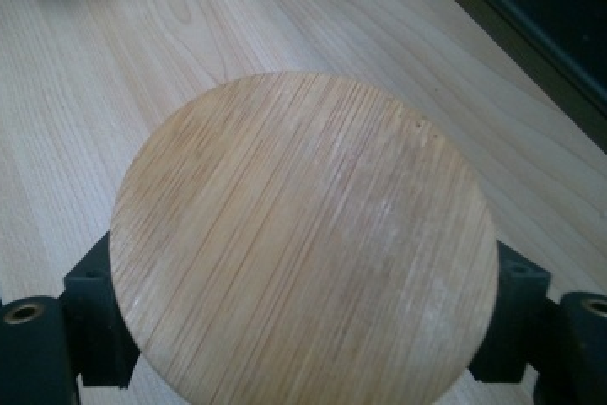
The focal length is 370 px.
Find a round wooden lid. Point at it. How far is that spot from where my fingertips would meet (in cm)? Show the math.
Where the fingertips would meet: at (281, 223), depth ≈ 11.2 cm
Round wooden lid: at (304, 242), depth ≈ 6.0 cm
Forward = object depth - fingertip depth = 6.0 - 11.2 = -5.2 cm
Right of the fingertips ≈ 0.0 cm
Down from the fingertips ≈ 0.0 cm
Total distance = √(forward² + right² + down²) = √((-5.2)² + 0.0² + 0.0²) = 5.2 cm
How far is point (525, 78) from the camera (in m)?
0.176
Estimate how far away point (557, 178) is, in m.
0.158
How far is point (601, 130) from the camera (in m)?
0.156
